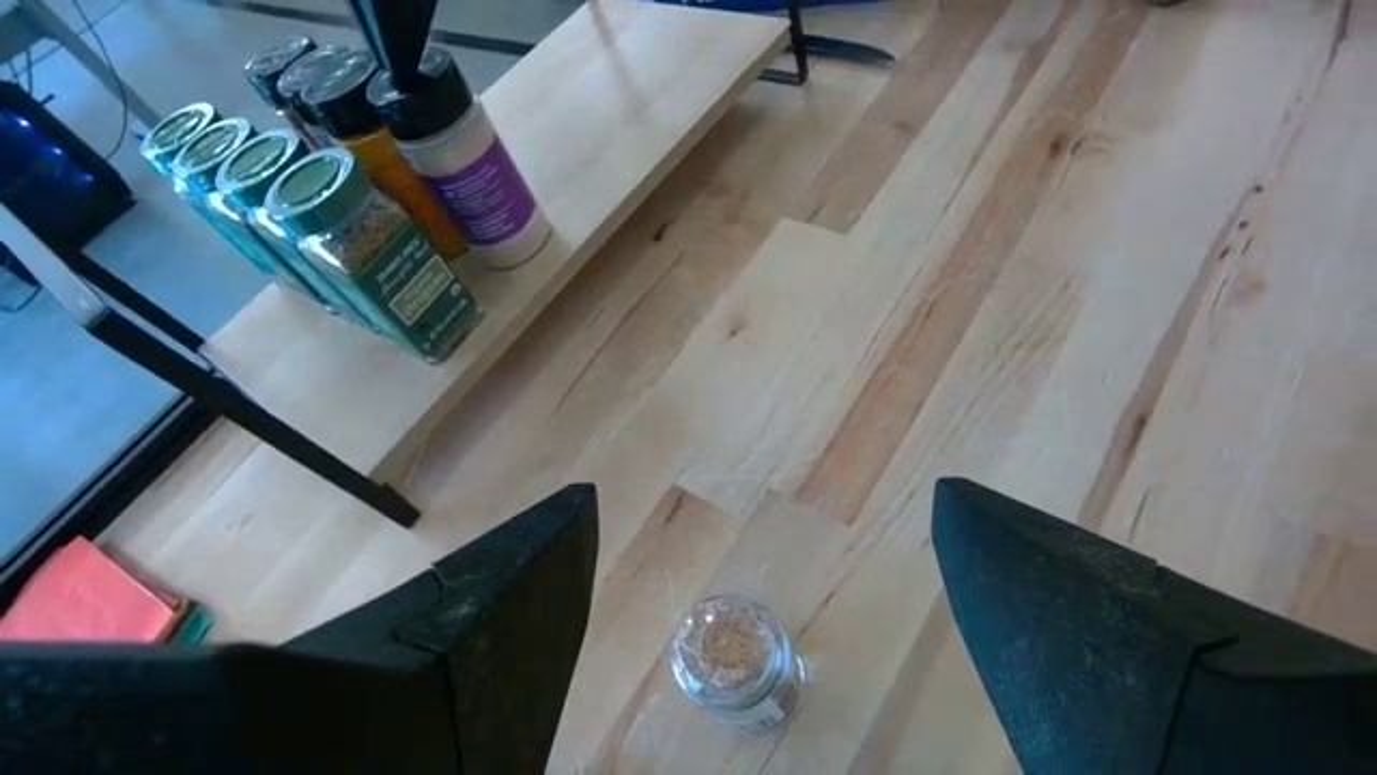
If the small jar located at (734, 659) were mistakenly moved to exactly where the purple label located at (485, 194) is, would it shift to the left or right?
Answer: left
Suppose the camera faces due south. Is the small jar located at (734, 659) on the east or west side of the purple label located at (485, 194)?
Answer: west
